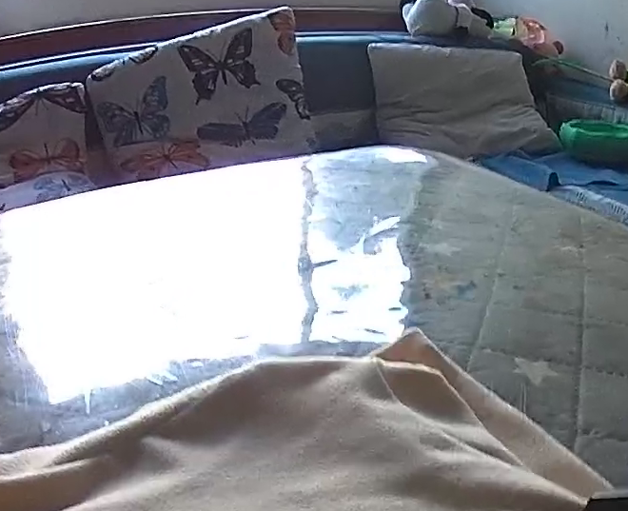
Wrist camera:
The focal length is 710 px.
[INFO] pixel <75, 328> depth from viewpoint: 14.1 in
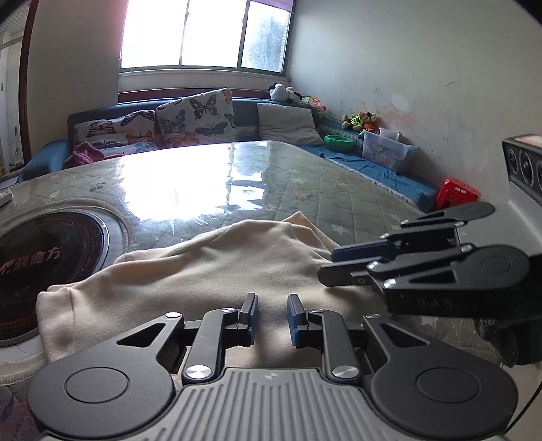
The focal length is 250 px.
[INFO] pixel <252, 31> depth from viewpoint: 89.3 in
